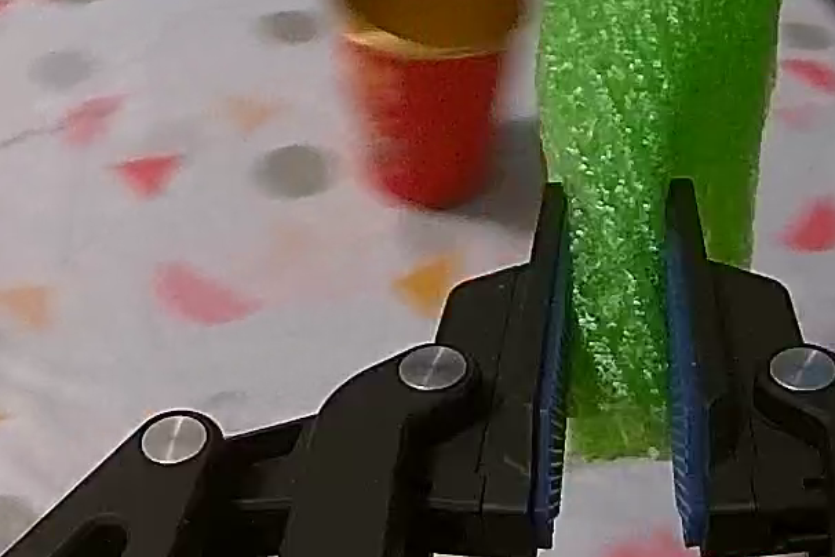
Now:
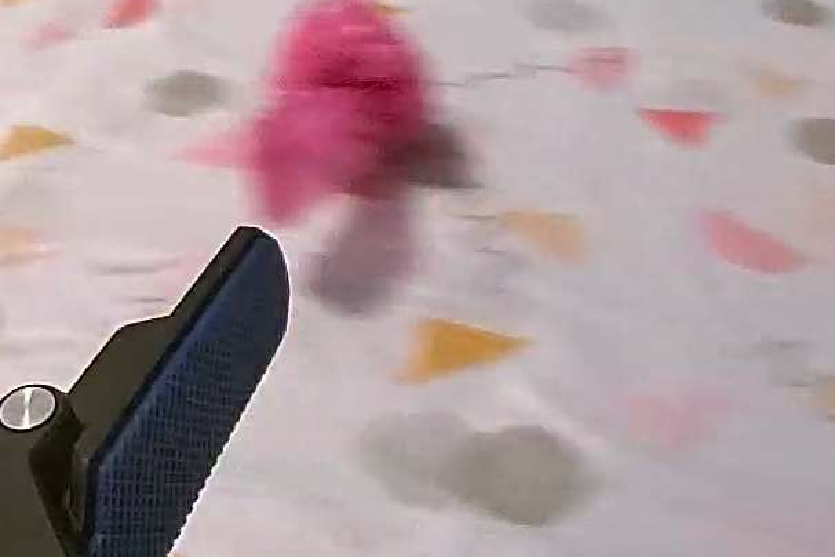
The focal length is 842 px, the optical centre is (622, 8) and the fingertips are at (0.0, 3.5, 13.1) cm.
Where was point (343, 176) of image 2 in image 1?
out of view
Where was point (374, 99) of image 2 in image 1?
out of view
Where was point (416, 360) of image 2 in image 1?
out of view
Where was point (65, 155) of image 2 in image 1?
out of view
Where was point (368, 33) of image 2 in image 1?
out of view
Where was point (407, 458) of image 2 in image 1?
out of view
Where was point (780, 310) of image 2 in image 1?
[220, 361]
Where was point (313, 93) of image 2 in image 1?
out of view
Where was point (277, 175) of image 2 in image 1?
out of view
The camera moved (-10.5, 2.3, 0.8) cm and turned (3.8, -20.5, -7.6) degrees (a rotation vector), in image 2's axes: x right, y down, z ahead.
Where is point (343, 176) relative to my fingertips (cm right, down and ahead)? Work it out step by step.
Match in image 1: out of view, so can't triangulate
Depth ≈ 23.7 cm
Right of the camera ≈ -8.3 cm
Down from the camera ≈ 5.0 cm
Offset = (right, down, depth) - fingertips = (-8.3, 5.0, 23.7) - (0.0, 3.5, 13.1) = (-8.3, 1.5, 10.6) cm
Between the fingers? no
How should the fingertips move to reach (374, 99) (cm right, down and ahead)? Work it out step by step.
Match in image 1: out of view, so can't triangulate
Depth ≈ 26.4 cm
Right of the camera ≈ -8.1 cm
Down from the camera ≈ 3.0 cm
Offset = (right, down, depth) - fingertips = (-8.1, 3.0, 26.4) - (0.0, 3.5, 13.1) = (-8.1, -0.5, 13.3) cm
Between the fingers? no
